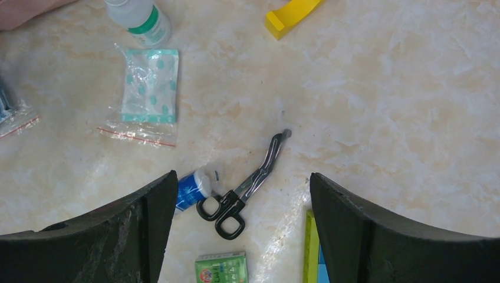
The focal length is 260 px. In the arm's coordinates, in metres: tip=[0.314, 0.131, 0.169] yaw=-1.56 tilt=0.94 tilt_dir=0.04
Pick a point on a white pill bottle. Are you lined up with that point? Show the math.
White pill bottle: at (136, 14)
Spot straight below the gripper: (249, 170)
Offset right in the picture: about -0.109 m
Offset up in the picture: about 0.151 m
Picture right, in the arm's axes = (cos(yaw), sin(yaw)) = (cos(-1.56), sin(-1.56)) = (0.011, -1.000)
Picture up, in the arm's axes = (-sin(yaw), cos(yaw)) = (1.000, 0.011)
Move = offset right * picture right + offset up * picture up = -0.109 * (0.011, -1.000) + 0.151 * (1.000, 0.011) = (0.150, 0.111) m
Goal = tip + move = (0.314, 0.131) + (0.150, 0.111) = (0.464, 0.242) m
Distance to move = sqrt(0.150^2 + 0.111^2) = 0.187 m
Lined up (within 0.02 m)? 0.187 >= 0.02, so no
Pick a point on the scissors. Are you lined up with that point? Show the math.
Scissors: at (232, 201)
Spot straight below the gripper: (249, 170)
Offset right in the picture: about -0.020 m
Offset up in the picture: about -0.037 m
Picture right, in the arm's axes = (cos(yaw), sin(yaw)) = (cos(-1.56), sin(-1.56)) = (0.011, -1.000)
Picture up, in the arm's axes = (-sin(yaw), cos(yaw)) = (1.000, 0.011)
Move = offset right * picture right + offset up * picture up = -0.020 * (0.011, -1.000) + (-0.037) * (1.000, 0.011) = (-0.037, 0.020) m
Goal = tip + move = (0.314, 0.131) + (-0.037, 0.020) = (0.277, 0.151) m
Distance to move = sqrt((-0.037)^2 + 0.020^2) = 0.042 m
Lined up (within 0.02 m)? 0.042 >= 0.02, so no
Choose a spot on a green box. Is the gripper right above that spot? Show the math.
Green box: at (221, 268)
Spot straight below the gripper: (249, 170)
Offset right in the picture: about -0.031 m
Offset up in the picture: about -0.111 m
Picture right, in the arm's axes = (cos(yaw), sin(yaw)) = (cos(-1.56), sin(-1.56)) = (0.011, -1.000)
Picture up, in the arm's axes = (-sin(yaw), cos(yaw)) = (1.000, 0.011)
Move = offset right * picture right + offset up * picture up = -0.031 * (0.011, -1.000) + (-0.111) * (1.000, 0.011) = (-0.111, 0.030) m
Goal = tip + move = (0.314, 0.131) + (-0.111, 0.030) = (0.203, 0.161) m
Distance to move = sqrt((-0.111)^2 + 0.030^2) = 0.115 m
Lined up (within 0.02 m)? 0.115 >= 0.02, so no
